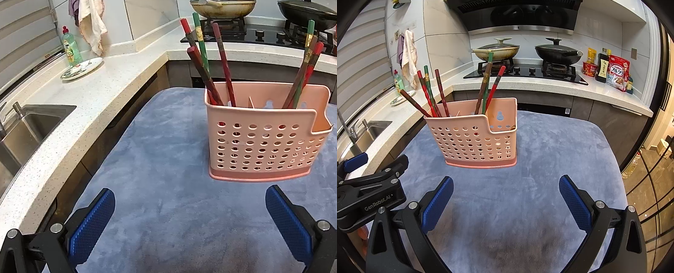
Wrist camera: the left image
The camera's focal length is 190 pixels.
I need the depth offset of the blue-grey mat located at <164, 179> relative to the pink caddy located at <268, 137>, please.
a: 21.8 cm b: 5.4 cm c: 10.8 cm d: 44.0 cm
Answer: c
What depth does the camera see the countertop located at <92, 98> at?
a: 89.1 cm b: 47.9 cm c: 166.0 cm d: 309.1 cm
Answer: b
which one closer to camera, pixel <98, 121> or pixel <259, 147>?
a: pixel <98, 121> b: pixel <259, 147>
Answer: b
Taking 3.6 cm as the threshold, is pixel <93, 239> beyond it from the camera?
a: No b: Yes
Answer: b
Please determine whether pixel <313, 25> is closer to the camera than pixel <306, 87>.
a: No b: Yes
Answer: b
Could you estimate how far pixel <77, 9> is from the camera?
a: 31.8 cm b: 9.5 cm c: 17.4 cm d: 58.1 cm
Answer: d
